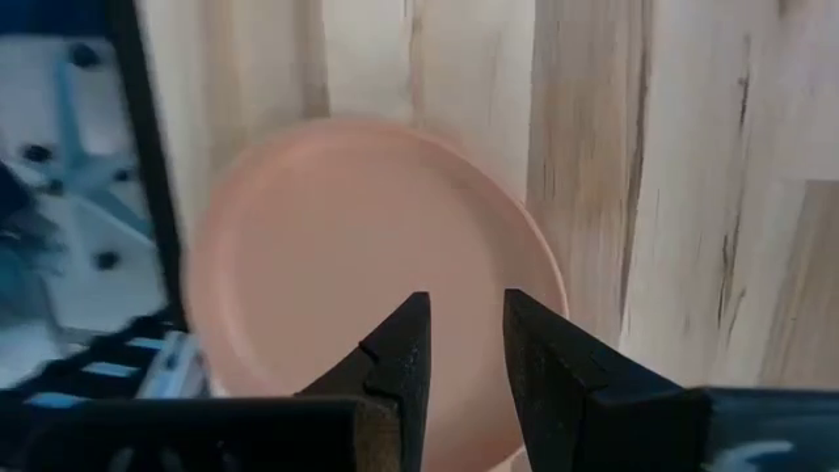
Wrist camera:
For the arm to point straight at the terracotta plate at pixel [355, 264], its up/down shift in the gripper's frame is 0.031 m down.
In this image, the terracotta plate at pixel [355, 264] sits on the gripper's left.
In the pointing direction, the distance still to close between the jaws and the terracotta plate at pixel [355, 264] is 0.096 m.
